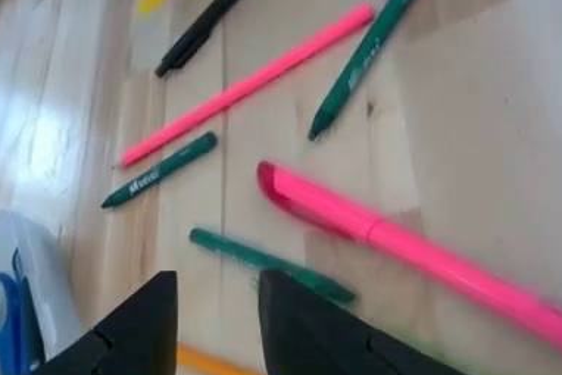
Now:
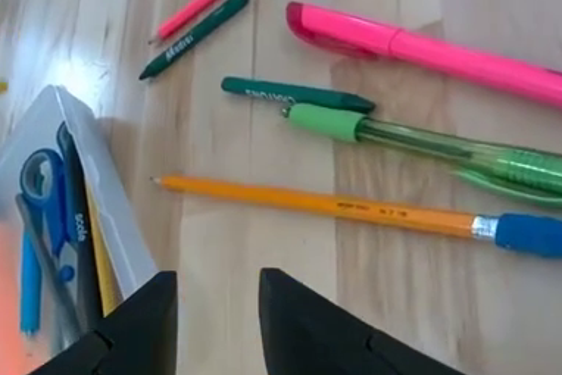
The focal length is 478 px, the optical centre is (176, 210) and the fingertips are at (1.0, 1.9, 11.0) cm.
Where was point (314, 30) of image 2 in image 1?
[287, 196]
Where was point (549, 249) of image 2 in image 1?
out of view
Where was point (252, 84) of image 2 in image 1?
[222, 244]
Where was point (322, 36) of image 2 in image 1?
[296, 204]
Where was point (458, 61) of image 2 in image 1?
[439, 266]
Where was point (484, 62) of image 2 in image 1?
[467, 273]
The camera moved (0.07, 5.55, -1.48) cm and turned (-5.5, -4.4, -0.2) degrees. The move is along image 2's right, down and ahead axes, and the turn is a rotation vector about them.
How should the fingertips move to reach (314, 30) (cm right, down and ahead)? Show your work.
Same point in image 1: (287, 196)
Lens distortion: small
Corrected for the turn = (287, 196) rotated by (5.5, 4.4, 0.2) degrees = (328, 149)
Parallax in y = 149 - 30 = 119 px
Pixels from centre = 149 - 210 = -61 px
Depth = (focal length · move down - pixels from centre · move ahead) / parallax = (478 · 5.55 - (-61) · (-1.48)) / 119 = (2652.9 - 90.28) / 119 = 2562.62 / 119 = 21.5 cm
Right of the camera = (x - centre x) · depth / focal length = (314 - 176) · 21.5 / 478 = 6.2 cm
Down from the camera = (y - centre y) · depth / focal length = (30 - 210) · 21.5 / 478 = -8.1 cm
Offset = (right, down, depth) - fingertips = (6.2, -8.1, 21.5) - (1.0, 1.9, 11.0) = (5.2, -10.0, 10.5) cm
Would closing now pinch that exact spot? no
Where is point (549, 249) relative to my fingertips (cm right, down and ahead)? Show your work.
Same point in image 1: out of view, so can't triangulate
Estimated depth ≈ 13.0 cm
Right of the camera ≈ 10.3 cm
Down from the camera ≈ 1.1 cm
Offset = (right, down, depth) - fingertips = (10.3, 1.1, 13.0) - (1.0, 1.9, 11.0) = (9.3, -0.8, 2.0) cm
Would closing now pinch that exact spot? no
